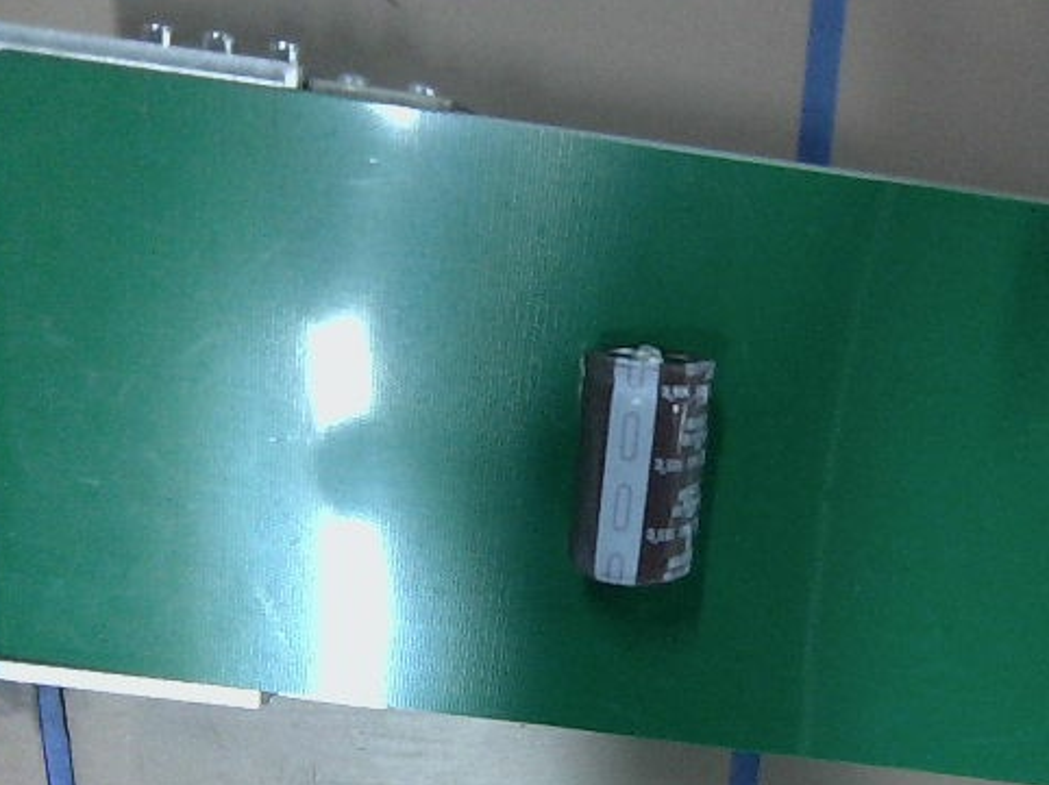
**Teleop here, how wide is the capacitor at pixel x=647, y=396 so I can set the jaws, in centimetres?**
around 2.9 centimetres

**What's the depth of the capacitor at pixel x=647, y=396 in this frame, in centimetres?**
around 23.0 centimetres

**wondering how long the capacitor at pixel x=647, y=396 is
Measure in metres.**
around 0.056 metres

